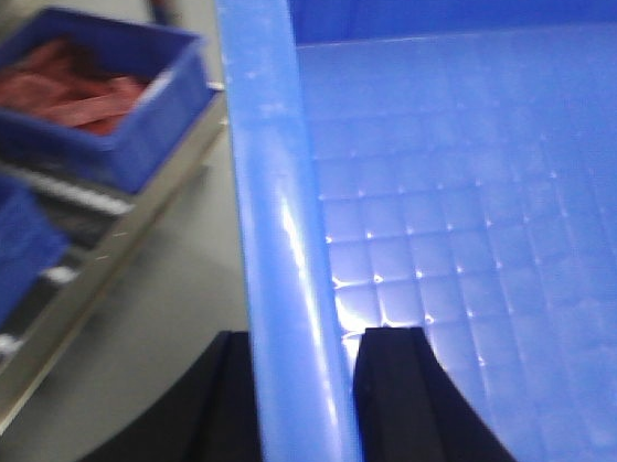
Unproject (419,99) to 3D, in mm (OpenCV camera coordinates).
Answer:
(61, -72, 295)

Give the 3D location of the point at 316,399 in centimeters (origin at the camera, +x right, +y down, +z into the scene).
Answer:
(0.1, 2.7, 8.9)

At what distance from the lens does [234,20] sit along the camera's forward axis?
5.47 inches

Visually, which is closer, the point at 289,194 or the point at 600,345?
the point at 289,194

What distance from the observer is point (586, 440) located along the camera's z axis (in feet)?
0.82

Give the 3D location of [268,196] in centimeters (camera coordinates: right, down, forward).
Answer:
(-0.8, -0.7, 10.9)

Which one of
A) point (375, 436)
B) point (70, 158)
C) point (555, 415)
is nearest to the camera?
point (375, 436)

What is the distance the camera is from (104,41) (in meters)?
1.14

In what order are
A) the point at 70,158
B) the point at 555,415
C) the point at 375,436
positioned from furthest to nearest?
the point at 70,158, the point at 555,415, the point at 375,436

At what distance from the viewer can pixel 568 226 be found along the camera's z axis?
0.28 meters

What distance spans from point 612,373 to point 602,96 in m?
0.16

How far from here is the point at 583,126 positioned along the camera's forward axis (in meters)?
0.30

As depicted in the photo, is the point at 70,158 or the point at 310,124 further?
the point at 70,158

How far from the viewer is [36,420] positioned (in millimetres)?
1075

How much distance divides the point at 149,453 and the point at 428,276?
0.21 m

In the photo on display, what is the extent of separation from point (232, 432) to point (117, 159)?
92.6 cm

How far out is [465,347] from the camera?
0.26 m

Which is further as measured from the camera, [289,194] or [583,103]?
[583,103]

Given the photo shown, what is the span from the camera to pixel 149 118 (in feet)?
3.23

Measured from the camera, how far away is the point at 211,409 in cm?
8.9

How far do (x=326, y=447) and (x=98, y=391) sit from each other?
116.9 cm

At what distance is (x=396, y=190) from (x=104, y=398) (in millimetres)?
1046

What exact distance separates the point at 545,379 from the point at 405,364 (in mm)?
183
